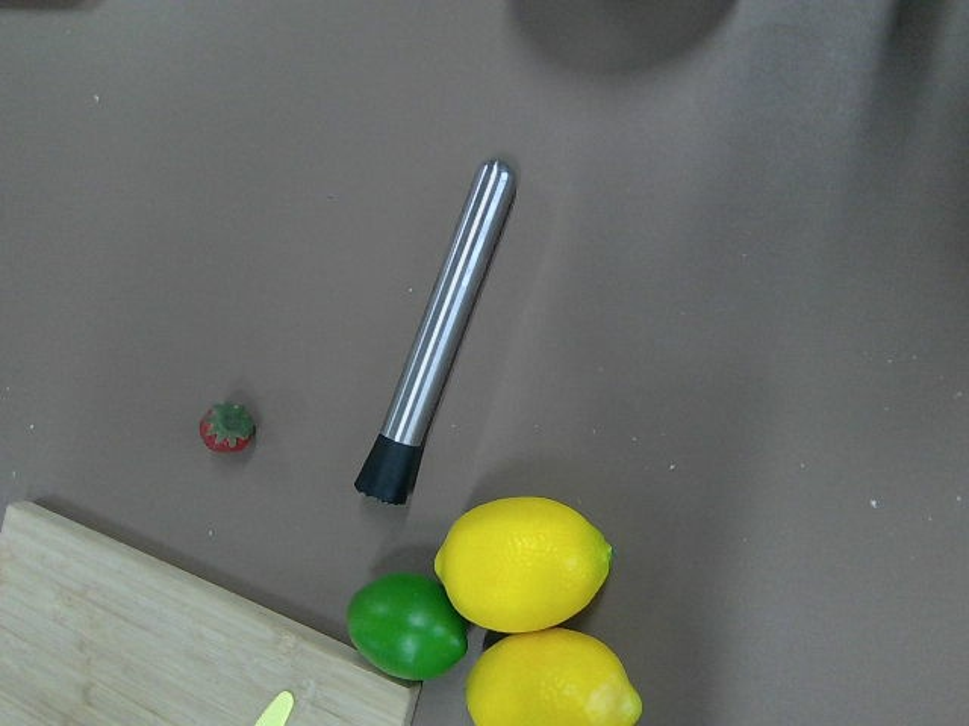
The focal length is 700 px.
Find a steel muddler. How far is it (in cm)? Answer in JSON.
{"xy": [439, 333], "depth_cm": 40.2}
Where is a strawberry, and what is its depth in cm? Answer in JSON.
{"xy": [226, 428], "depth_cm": 43.5}
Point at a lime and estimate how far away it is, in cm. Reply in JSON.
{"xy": [406, 625], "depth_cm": 36.7}
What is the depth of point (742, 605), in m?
0.359
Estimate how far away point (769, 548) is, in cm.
35.8
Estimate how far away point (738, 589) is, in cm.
36.1
